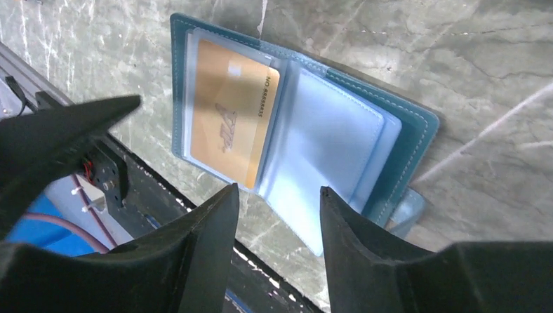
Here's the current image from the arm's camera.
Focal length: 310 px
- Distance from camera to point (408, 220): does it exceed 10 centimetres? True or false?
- true
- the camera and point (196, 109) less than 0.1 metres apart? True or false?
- false
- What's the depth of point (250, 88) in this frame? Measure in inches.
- Maybe 6.7 inches.
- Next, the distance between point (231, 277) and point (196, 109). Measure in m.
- Roughly 0.171 metres in a straight line.
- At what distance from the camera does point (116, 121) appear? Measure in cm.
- Somewhere near 17.7 centimetres.
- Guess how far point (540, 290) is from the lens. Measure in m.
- 0.029 metres.
